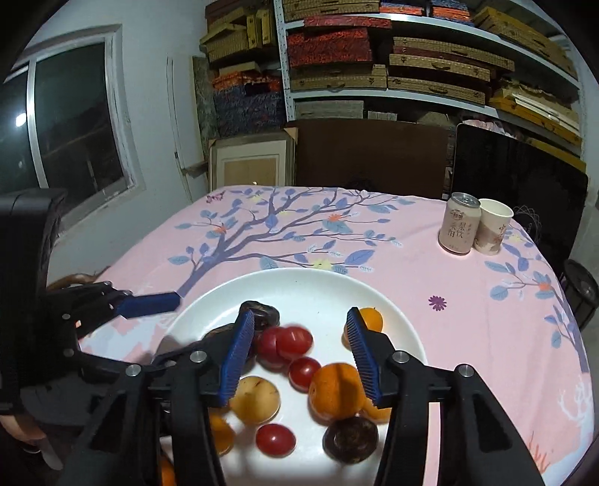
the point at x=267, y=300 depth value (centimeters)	27.0
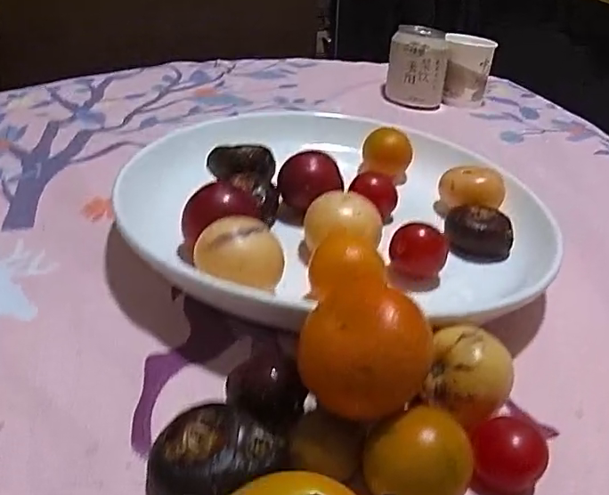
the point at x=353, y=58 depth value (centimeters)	137.7
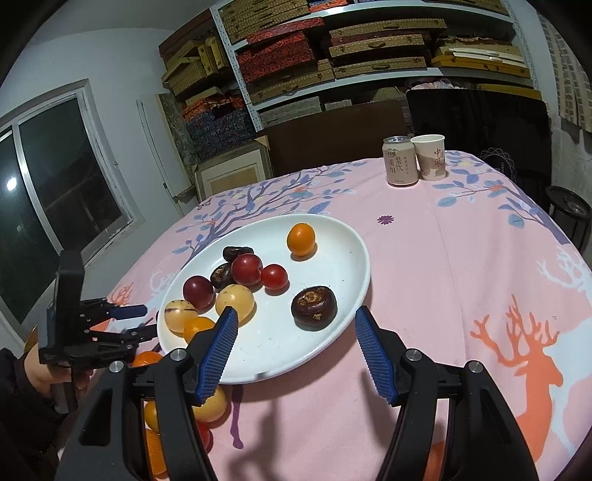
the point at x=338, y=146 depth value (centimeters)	119.1
